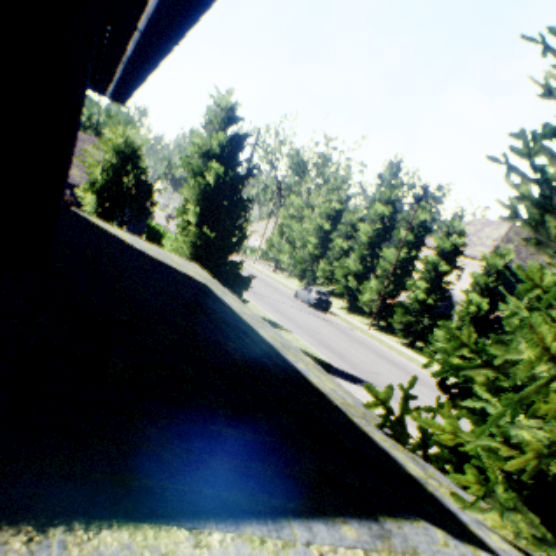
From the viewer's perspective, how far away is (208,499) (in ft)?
11.1

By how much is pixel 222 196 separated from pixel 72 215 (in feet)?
48.7

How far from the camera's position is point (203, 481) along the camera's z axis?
3.51 meters

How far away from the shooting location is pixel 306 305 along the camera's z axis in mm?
49669

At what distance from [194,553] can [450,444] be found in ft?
14.3

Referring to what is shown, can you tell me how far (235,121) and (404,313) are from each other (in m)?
22.7

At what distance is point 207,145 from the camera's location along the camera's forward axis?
27.0 meters

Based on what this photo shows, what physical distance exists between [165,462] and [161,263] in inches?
423

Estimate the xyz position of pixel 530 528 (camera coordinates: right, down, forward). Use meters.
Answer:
(2.34, 2.33, 4.96)

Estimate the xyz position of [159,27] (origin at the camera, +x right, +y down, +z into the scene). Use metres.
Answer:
(-1.44, -2.90, 7.36)

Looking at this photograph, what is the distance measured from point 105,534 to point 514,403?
3.09 m

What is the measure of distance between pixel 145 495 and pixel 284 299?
45.5m

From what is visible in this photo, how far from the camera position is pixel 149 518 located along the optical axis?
9.86ft

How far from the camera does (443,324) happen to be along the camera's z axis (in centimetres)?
697

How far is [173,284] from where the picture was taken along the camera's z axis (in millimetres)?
10863

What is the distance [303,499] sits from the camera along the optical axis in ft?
12.4

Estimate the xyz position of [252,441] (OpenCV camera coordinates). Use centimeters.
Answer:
(-20, 129, 422)

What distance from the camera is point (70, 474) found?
3092 millimetres
